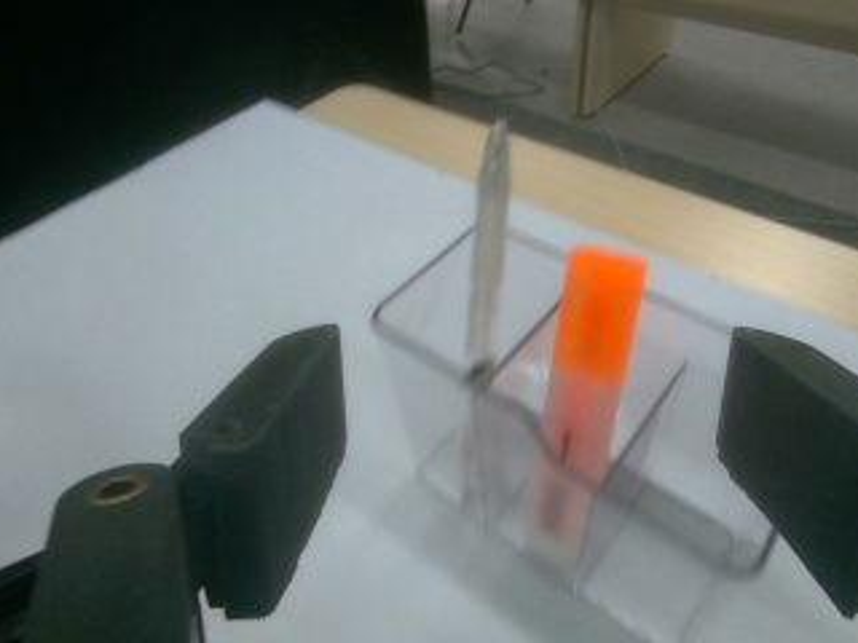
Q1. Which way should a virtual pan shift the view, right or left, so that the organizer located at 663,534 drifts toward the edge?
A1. left

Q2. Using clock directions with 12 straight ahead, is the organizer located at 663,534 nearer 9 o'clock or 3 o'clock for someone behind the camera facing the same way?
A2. 3 o'clock

